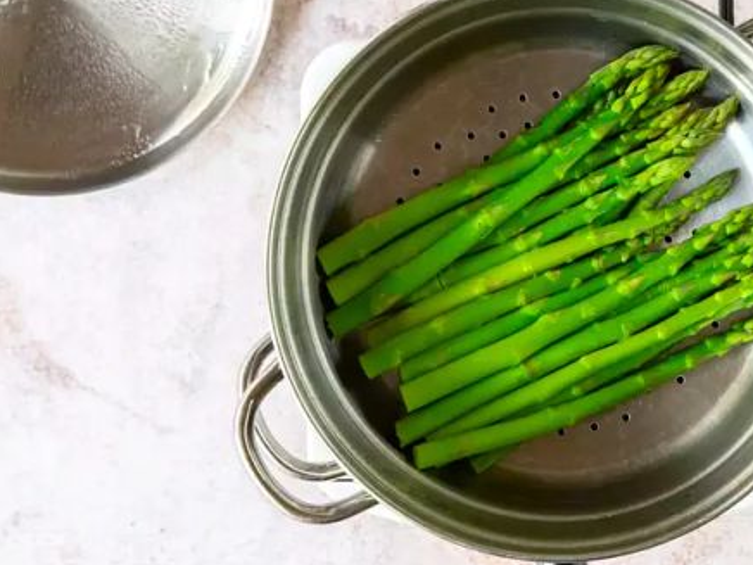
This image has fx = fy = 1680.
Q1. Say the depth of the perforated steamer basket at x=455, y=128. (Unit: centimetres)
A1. 65.5

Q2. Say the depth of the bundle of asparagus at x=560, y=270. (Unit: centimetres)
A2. 63.3

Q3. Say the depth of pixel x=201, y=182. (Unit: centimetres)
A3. 69.6

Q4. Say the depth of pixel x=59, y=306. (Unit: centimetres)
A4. 69.4

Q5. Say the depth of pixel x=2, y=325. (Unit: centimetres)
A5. 69.5

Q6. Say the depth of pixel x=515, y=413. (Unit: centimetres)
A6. 63.7

